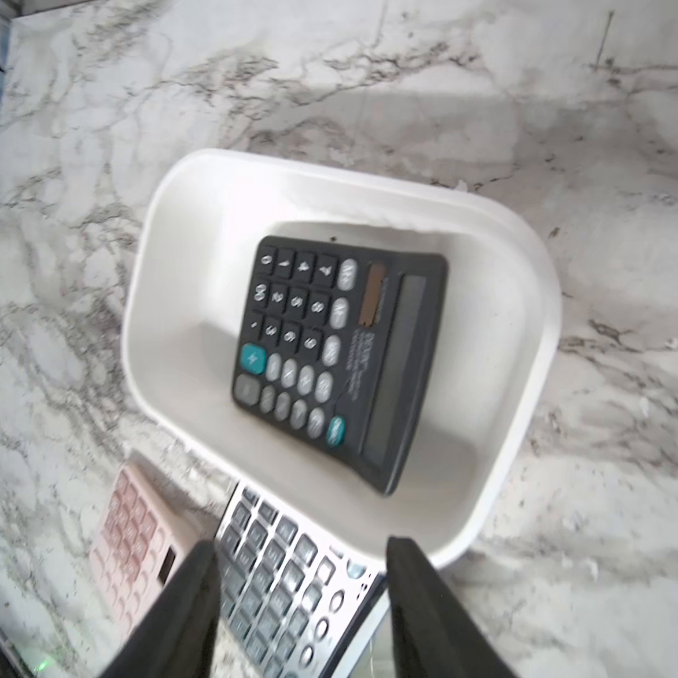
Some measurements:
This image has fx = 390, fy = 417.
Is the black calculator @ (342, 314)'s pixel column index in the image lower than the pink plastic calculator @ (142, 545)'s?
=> no
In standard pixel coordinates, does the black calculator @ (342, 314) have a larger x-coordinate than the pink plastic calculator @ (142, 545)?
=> yes
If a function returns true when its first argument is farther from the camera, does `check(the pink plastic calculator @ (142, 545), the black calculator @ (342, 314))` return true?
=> yes
